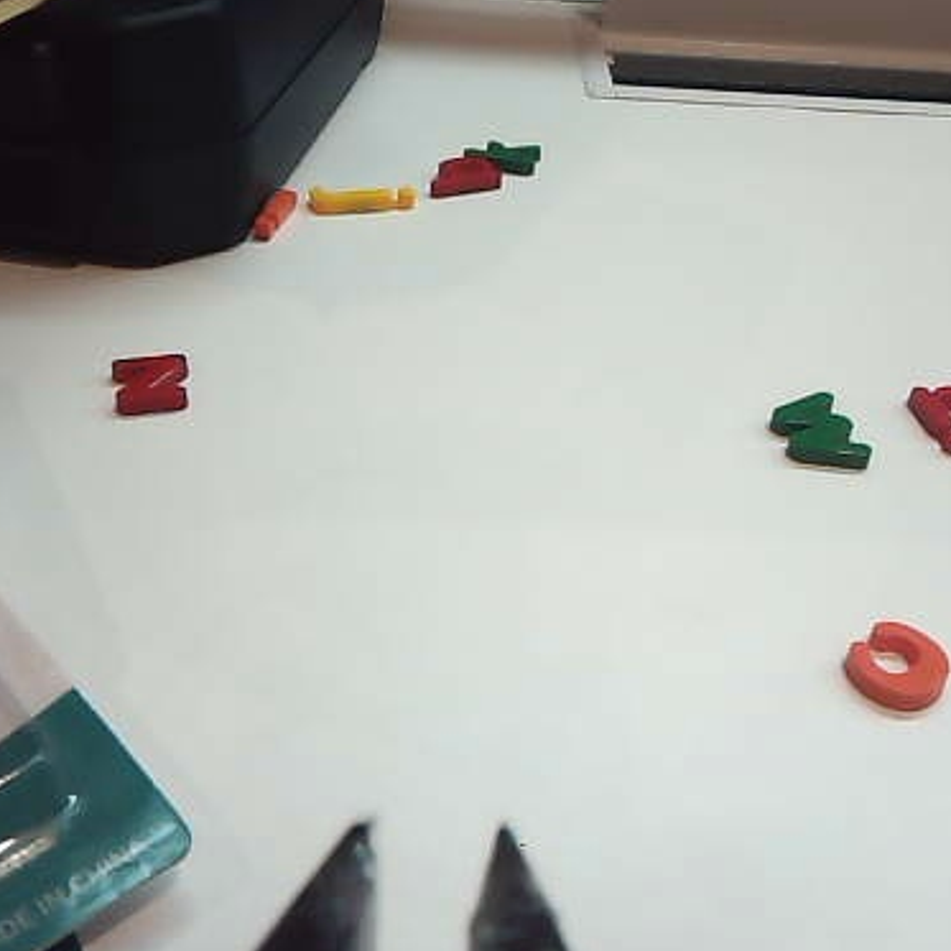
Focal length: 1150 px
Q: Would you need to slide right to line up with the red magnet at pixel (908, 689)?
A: Yes.
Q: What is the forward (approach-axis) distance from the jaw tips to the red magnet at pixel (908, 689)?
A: That'd be 14.4 centimeters.
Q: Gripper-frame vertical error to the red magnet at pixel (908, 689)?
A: Go 11.1 centimeters down.
